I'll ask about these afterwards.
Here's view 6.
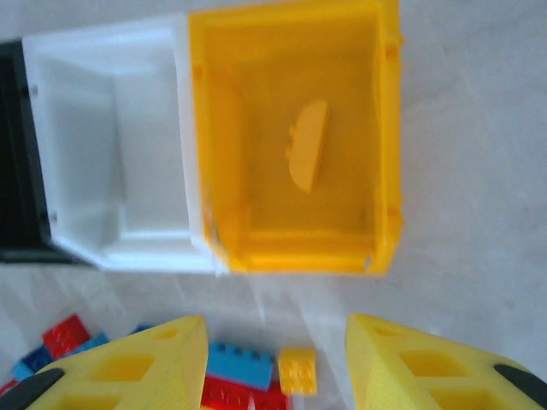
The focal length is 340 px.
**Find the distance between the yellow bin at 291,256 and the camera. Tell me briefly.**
0.251 m, roughly.

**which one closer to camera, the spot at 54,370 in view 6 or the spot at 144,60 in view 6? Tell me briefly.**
That would be the spot at 54,370 in view 6.

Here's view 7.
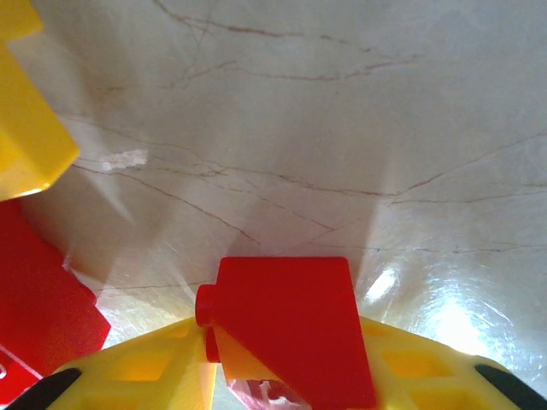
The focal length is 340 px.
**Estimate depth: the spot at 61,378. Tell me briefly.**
About 0.060 m from the camera.

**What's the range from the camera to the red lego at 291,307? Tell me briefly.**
The depth is 0.068 m.

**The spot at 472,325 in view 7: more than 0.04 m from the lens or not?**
Yep.

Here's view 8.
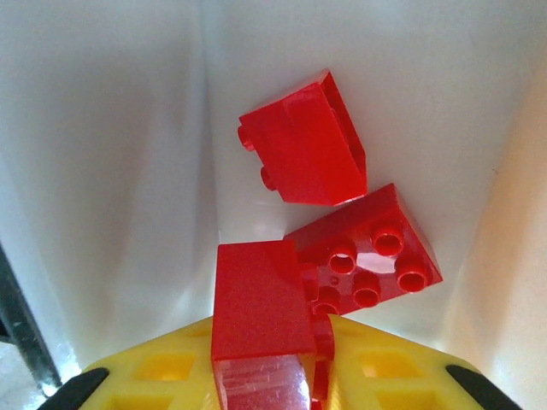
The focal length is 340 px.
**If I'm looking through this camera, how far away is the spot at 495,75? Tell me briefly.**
Close to 0.094 m.

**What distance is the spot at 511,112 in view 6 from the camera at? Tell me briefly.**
I'd estimate 0.238 m.

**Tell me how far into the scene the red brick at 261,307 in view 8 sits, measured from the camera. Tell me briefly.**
I'd say 0.068 m.

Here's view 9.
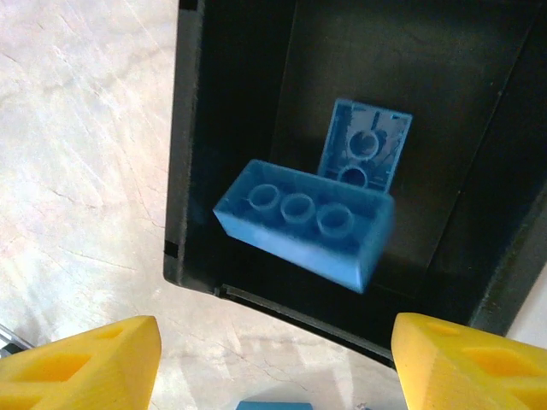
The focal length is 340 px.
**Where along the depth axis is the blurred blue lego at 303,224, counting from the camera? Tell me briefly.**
That's 0.122 m.

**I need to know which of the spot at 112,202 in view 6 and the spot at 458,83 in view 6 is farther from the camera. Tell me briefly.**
the spot at 112,202 in view 6

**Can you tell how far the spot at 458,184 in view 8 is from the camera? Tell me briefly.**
Somewhere near 0.109 m.

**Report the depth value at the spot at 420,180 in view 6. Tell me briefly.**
About 0.259 m.

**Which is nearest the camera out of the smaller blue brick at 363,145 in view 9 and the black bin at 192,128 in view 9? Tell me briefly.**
The black bin is closest.

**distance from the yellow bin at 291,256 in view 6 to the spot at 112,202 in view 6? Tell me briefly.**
Close to 0.163 m.

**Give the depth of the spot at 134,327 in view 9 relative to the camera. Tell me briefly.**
0.081 m from the camera.

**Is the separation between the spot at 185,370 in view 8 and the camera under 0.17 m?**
Yep.

